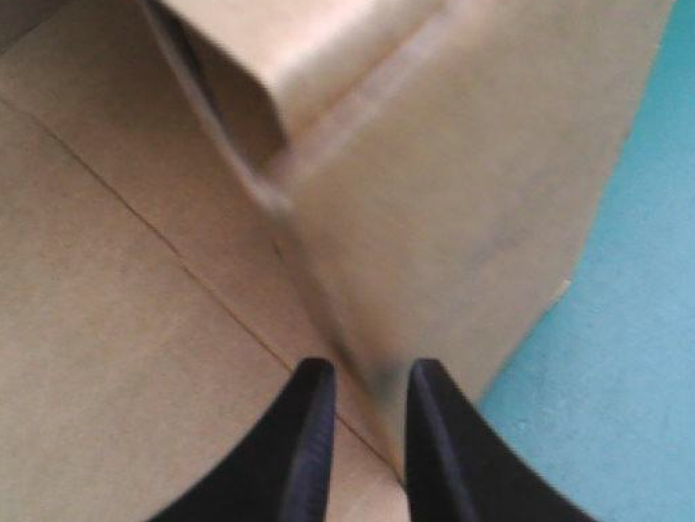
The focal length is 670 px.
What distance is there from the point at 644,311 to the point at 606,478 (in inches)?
2.38

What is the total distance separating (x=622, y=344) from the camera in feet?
0.784

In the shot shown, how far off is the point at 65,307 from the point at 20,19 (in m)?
0.157

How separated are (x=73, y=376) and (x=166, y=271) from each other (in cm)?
5.3

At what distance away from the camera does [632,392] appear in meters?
0.233

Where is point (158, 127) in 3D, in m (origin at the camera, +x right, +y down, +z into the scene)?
(-0.086, -0.061, 0.306)

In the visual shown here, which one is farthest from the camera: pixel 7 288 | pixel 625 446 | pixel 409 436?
pixel 7 288

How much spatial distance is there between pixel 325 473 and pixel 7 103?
11.50 inches

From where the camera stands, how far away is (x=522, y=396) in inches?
9.33

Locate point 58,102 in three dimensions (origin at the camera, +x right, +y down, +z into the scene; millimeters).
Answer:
(-138, -76, 321)

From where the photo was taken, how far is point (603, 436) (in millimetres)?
228

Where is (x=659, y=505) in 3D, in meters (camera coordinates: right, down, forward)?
(0.100, 0.078, 0.219)

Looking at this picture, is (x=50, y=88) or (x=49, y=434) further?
(x=50, y=88)

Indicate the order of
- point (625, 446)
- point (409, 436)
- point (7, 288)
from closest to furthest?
point (409, 436)
point (625, 446)
point (7, 288)

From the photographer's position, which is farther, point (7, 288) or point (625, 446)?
point (7, 288)

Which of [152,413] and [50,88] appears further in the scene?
[50,88]

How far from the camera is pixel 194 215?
0.937ft

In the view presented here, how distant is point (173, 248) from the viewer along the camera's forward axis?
281 mm

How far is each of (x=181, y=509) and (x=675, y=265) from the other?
0.731 feet

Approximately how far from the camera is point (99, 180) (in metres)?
0.301

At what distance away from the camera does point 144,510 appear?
24.3 cm

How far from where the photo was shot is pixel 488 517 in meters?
0.073

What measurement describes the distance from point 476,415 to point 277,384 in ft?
0.534
